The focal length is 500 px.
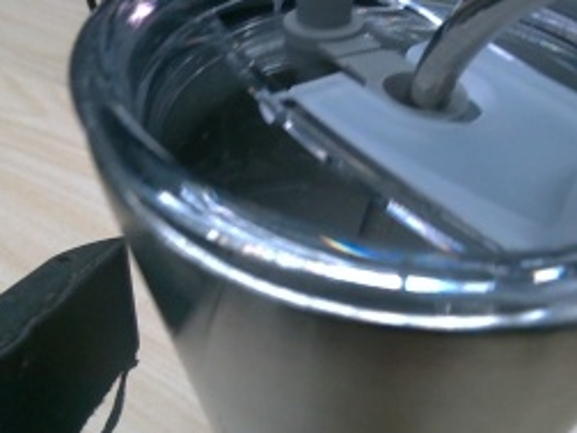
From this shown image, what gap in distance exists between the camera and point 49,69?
384 mm

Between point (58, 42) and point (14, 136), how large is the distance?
0.399 feet

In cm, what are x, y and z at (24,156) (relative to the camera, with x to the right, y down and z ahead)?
(-16.0, -3.6, 31.6)

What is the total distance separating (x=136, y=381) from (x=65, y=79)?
0.835 ft

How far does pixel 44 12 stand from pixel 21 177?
0.727 ft

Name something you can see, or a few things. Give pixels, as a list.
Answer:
- metal straw (523, 3)

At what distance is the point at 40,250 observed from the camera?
262 millimetres

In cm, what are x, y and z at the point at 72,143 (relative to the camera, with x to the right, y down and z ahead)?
(-13.4, -4.6, 32.2)

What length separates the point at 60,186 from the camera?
0.295 metres

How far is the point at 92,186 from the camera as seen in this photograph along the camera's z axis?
0.962 feet

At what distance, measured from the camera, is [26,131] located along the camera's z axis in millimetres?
333

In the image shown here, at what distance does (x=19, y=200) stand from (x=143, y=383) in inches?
5.61

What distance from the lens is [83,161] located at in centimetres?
31.0

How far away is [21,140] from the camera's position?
1.072 feet

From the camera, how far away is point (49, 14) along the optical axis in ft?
1.470
